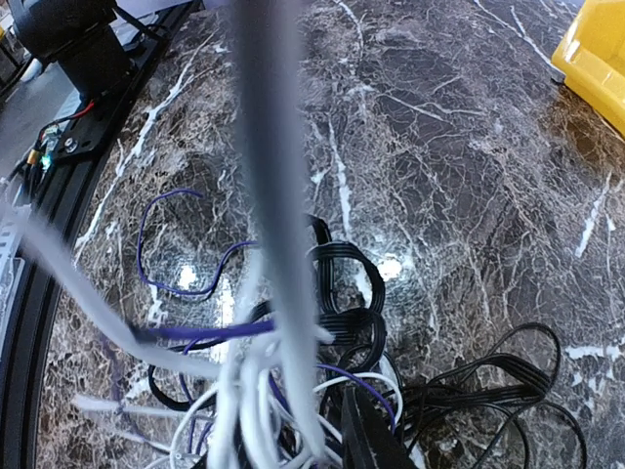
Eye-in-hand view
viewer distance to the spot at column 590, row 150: 17.2 cm
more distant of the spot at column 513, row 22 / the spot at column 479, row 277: The spot at column 513, row 22
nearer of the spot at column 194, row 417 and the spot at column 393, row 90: The spot at column 194, row 417
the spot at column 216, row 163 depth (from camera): 21.2 cm
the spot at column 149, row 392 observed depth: 14.7 cm
